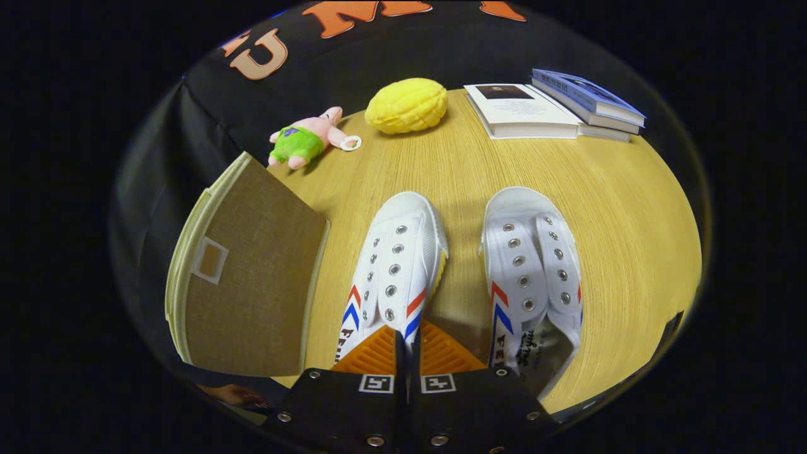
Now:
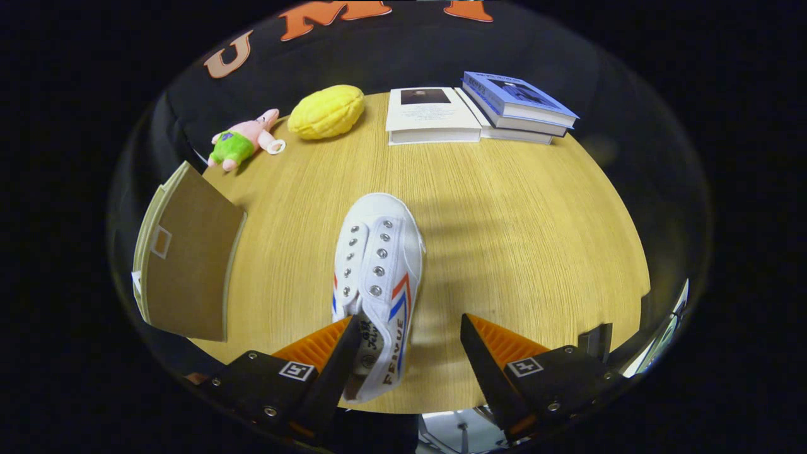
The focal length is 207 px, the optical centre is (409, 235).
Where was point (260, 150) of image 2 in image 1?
[330, 147]
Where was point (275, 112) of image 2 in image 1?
[338, 110]
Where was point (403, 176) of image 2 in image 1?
[526, 171]
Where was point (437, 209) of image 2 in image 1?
[572, 207]
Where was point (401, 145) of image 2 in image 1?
[504, 139]
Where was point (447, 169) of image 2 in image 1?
[563, 165]
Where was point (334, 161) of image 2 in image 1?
[437, 155]
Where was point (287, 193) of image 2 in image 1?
[384, 191]
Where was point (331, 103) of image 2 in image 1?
[418, 93]
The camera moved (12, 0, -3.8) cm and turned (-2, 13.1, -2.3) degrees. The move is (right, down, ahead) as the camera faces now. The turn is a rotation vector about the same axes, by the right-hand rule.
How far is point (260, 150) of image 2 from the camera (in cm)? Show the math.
Match in image 1: (330, 147)
Lens distortion: too large to triangulate
Depth ≈ 41.8 cm
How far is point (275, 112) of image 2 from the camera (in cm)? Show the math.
Match in image 1: (338, 110)
Lens distortion: too large to triangulate
Depth ≈ 43.9 cm
